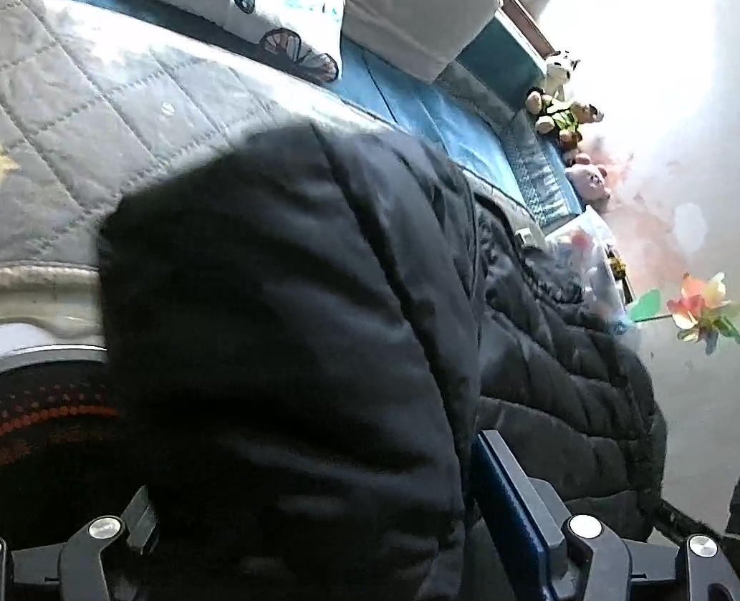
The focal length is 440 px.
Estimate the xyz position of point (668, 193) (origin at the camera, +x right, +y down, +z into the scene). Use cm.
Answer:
(106.3, -39.0, 127.7)

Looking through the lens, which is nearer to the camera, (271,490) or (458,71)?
(271,490)

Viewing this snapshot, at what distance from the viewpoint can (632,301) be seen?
1242 mm

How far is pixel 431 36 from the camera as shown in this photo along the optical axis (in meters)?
1.189

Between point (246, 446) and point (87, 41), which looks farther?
point (87, 41)

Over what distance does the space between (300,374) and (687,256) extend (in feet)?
5.161

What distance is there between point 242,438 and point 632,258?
1.603m

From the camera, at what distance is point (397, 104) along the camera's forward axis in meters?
1.112

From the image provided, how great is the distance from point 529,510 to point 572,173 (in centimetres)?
160.6

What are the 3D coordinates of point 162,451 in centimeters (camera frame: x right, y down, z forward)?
(-4.2, 3.1, 8.0)

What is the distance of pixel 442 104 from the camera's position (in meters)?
1.347

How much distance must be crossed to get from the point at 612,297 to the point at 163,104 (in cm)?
130.4

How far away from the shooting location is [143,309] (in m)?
0.082

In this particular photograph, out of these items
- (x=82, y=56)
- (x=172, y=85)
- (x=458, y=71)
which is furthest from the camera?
(x=458, y=71)

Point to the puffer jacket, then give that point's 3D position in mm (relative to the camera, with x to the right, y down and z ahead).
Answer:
[294,339], at (-14, 7, 80)

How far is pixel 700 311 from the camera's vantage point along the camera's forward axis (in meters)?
0.977

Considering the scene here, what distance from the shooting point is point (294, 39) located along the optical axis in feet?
2.393

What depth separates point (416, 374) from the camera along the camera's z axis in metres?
0.091
